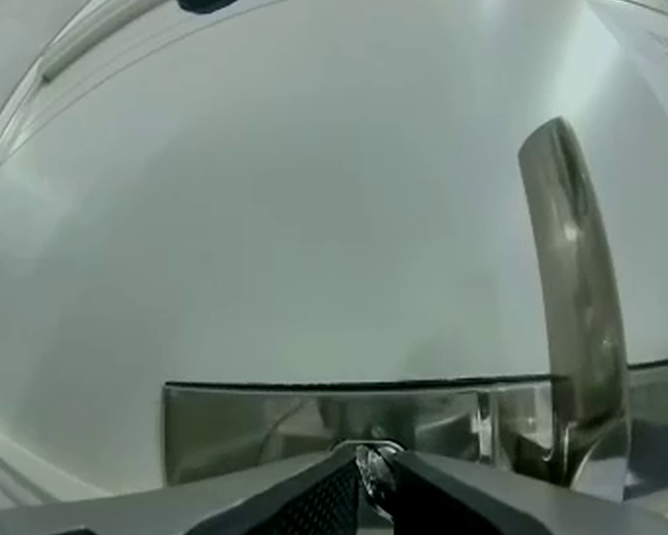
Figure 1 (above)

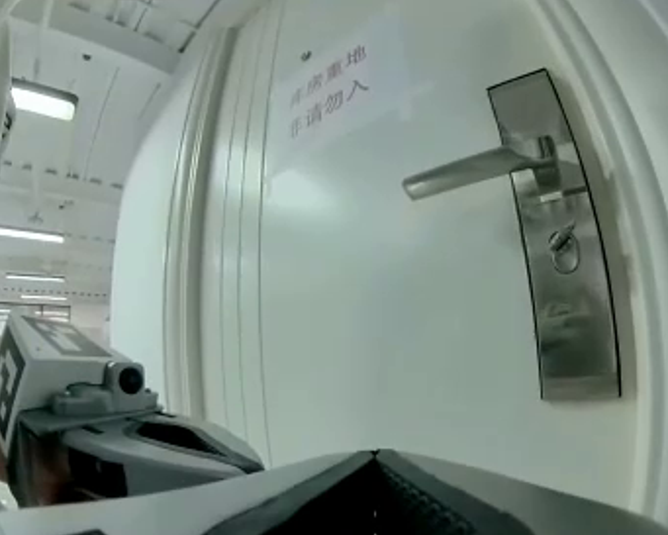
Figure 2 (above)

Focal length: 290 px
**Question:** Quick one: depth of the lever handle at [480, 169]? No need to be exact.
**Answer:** 217 millimetres

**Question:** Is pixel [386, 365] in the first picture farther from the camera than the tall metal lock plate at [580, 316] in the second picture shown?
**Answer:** No

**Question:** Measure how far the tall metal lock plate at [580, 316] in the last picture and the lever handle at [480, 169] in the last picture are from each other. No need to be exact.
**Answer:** 147 millimetres

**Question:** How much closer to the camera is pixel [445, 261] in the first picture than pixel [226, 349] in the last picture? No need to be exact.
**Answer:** 450 millimetres

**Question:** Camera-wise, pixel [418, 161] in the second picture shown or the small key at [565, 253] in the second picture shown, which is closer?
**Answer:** The small key at [565, 253] in the second picture shown

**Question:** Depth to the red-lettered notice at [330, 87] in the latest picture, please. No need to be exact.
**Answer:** 488 millimetres

